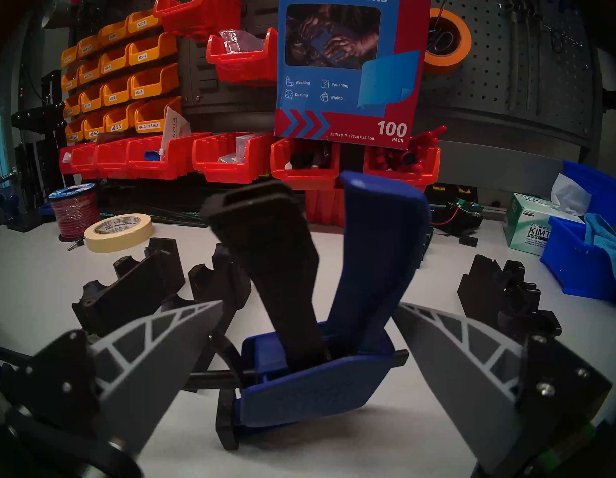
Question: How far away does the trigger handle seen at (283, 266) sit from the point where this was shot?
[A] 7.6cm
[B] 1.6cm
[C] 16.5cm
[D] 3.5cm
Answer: A

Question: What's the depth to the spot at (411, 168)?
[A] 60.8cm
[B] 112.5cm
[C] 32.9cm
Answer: C

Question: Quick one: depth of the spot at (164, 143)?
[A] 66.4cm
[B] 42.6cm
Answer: B

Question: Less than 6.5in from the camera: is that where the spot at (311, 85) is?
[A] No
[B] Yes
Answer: A

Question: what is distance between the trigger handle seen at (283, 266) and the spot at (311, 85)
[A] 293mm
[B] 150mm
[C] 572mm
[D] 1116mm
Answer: A

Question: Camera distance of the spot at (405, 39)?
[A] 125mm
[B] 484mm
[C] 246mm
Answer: C

